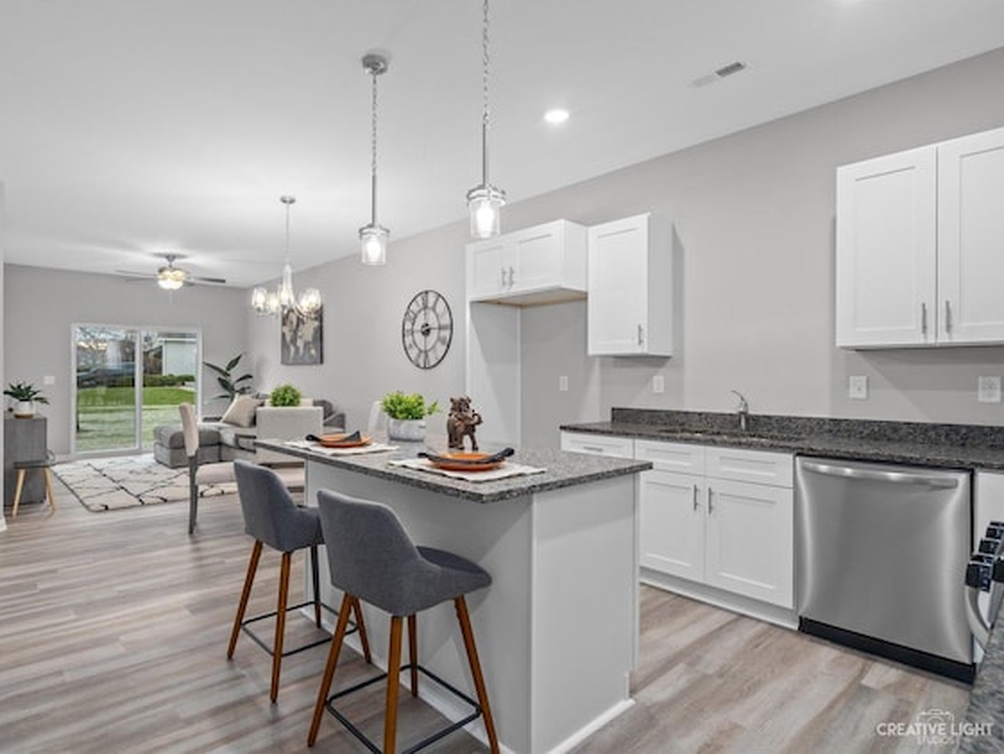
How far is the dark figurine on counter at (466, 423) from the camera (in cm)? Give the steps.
Edge pixels: (467, 396), (459, 450)
Actual size ≈ 22.0 cm
Apparent size = √((467 - 459)² + (450 - 396)²) = 55 px
Focal length ≈ 600 px
Distance from the camera = focal length · actual size / apparent size = 600 · 22.0 / 55 = 240.0 cm
